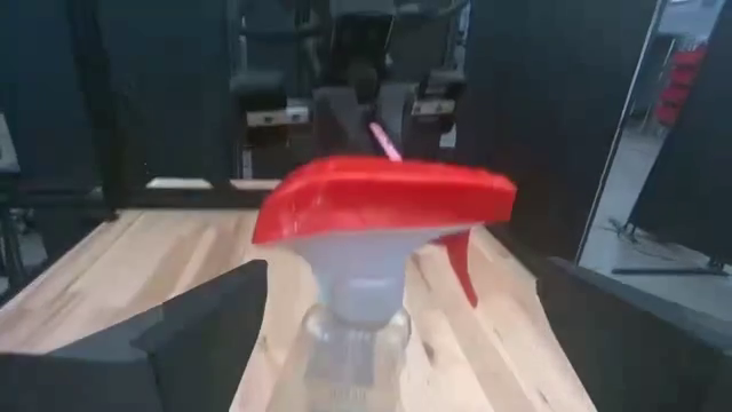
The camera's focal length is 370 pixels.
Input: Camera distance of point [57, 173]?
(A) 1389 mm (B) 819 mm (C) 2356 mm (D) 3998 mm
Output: (A)
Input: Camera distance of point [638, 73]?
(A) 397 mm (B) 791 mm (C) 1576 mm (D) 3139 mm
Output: (C)
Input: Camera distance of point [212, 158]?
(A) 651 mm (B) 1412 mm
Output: (B)
